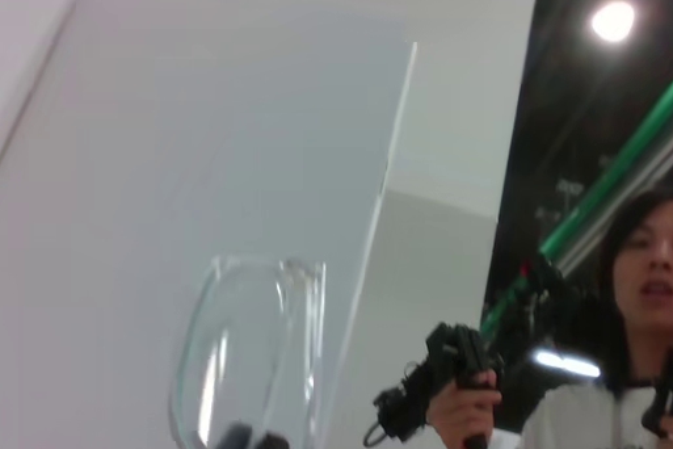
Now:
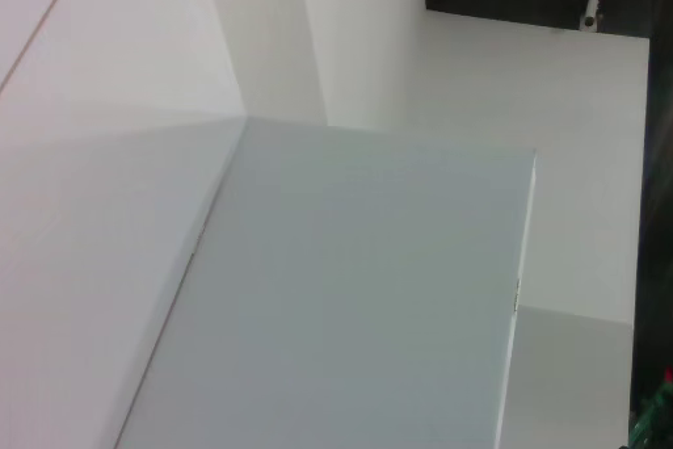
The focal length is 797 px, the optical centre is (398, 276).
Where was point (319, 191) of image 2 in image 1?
[180, 41]
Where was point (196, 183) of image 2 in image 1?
[35, 14]
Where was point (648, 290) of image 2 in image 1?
[515, 188]
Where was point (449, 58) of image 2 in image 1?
out of view
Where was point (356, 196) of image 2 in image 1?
[221, 52]
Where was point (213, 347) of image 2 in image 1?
[48, 202]
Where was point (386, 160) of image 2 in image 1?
[258, 16]
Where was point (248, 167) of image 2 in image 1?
[99, 4]
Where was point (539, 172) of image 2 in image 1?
[423, 55]
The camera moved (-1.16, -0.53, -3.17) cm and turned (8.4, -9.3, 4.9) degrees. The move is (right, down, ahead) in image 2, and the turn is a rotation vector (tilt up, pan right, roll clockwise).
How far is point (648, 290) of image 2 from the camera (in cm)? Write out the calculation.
In image 1: (515, 188)
Lens distortion: small
Without the rotation = (515, 188) rotated by (-8.4, 9.3, -4.9) degrees = (647, 289)
Shift in x = 647 - 648 = -1 px, too small to triangulate
Depth by eye ~ 472.7 cm
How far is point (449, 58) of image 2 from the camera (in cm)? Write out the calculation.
In image 1: out of view, so can't triangulate
Depth by eye ~ 268.6 cm
